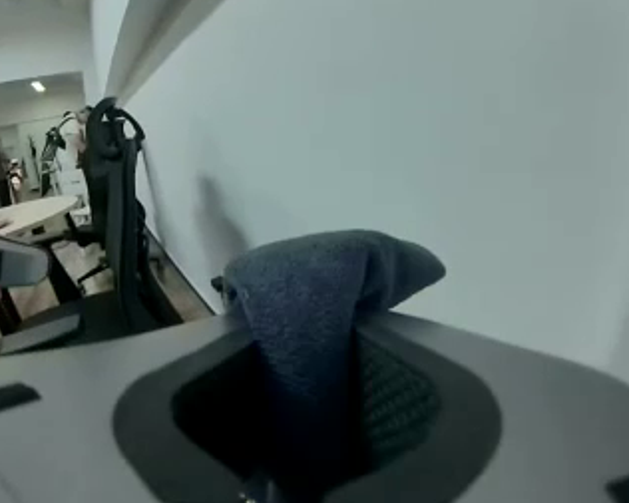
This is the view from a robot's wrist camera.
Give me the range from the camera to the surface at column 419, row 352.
3.2 inches.

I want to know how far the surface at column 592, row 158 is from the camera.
8.0 inches.

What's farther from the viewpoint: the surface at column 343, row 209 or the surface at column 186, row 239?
The surface at column 186, row 239.

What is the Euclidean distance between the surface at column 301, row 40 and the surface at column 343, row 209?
11.4 inches.

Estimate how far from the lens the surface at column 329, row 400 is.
3.7 inches.

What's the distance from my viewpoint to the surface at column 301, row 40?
15.7 inches.

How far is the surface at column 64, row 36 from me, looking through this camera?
100.7 inches.

